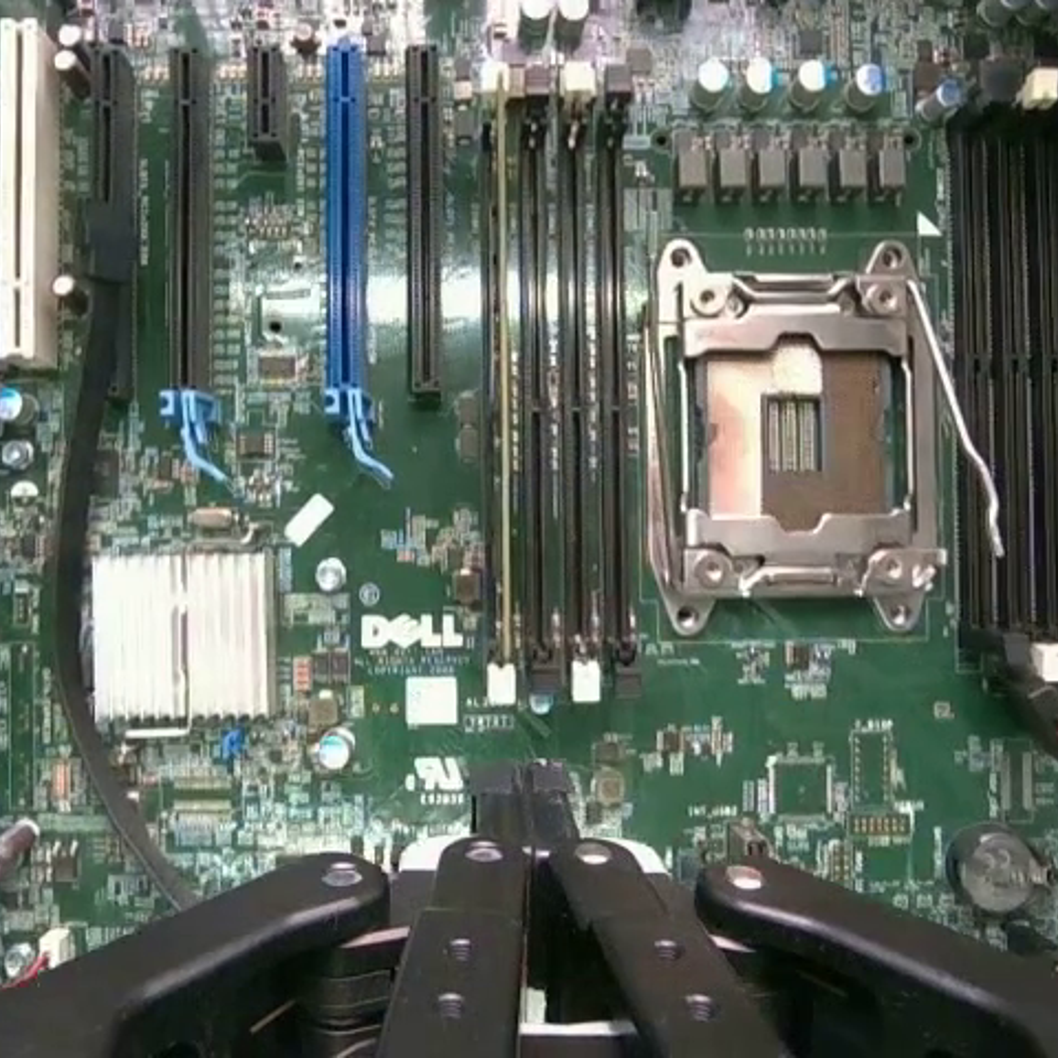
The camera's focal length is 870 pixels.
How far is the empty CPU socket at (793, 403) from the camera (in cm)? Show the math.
True span ≈ 8.3 cm
Endpoints: (792, 277), (795, 597)
Span in pixels = √((795 − 792)² + (597 − 277)²) = 320 px
Depth = focal length × true span ÷ span in pixels = 870 × 8.3 ÷ 320 = 22.6 cm
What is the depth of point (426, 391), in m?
0.219
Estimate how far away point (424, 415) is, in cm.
22.8
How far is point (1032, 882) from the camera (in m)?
0.220
